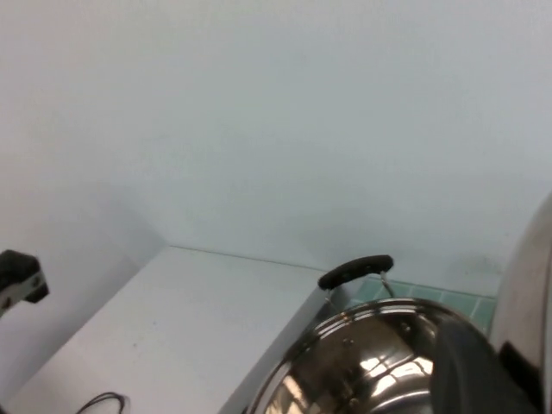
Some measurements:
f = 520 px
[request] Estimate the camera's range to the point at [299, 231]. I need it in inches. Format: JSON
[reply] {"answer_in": 30.4}
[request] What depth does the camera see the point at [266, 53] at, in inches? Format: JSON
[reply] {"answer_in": 21.3}
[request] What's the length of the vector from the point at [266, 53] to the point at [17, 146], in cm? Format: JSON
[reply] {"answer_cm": 96.3}
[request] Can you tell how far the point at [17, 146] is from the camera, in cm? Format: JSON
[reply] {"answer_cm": 128.1}
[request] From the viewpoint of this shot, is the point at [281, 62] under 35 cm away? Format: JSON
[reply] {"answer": false}
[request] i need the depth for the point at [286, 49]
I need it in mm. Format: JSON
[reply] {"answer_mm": 519}
